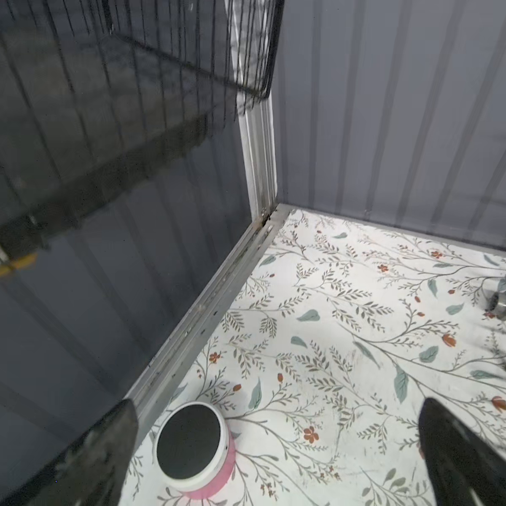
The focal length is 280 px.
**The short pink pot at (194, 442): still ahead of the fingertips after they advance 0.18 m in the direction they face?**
nope

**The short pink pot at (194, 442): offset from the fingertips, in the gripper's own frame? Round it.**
left 3 in, down 6 in and forward 3 in

